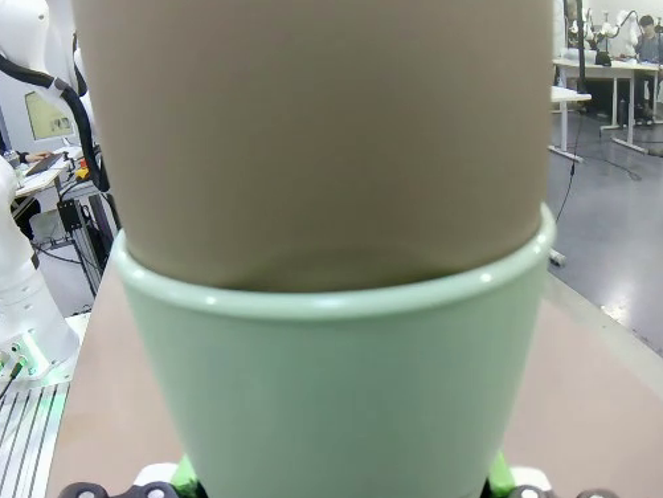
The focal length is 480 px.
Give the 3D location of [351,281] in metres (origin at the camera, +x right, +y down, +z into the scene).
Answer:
(0.003, 0.004, 0.062)

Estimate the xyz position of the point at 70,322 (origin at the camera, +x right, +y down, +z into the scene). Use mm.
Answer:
(-561, 152, 906)

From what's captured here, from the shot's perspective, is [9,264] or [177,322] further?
[9,264]

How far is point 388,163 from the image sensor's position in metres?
0.06

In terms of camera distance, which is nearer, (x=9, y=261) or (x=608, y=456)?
(x=608, y=456)

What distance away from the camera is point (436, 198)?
2.31 inches

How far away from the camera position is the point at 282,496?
78mm

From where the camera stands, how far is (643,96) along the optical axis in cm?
435.7

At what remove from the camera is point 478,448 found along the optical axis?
8.0 cm

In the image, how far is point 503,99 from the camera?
0.06m

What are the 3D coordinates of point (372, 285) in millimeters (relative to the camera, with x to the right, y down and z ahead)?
(5, 5, 62)

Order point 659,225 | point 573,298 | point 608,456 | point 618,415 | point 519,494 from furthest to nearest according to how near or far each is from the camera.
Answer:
point 659,225 → point 573,298 → point 618,415 → point 608,456 → point 519,494

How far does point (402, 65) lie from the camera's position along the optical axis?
0.170ft

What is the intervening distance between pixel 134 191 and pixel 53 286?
275.0 centimetres

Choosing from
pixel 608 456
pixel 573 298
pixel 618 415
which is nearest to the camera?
pixel 608 456

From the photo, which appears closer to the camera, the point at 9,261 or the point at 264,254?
the point at 264,254

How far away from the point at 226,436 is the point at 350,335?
0.03 metres

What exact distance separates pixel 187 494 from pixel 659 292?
256.4 cm

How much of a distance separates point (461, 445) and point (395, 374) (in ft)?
0.08

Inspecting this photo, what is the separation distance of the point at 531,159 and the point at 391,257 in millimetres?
25

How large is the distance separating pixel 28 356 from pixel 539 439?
2.717 feet

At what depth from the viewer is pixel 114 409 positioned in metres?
0.47

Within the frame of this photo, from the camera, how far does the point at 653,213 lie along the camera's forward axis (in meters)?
2.79
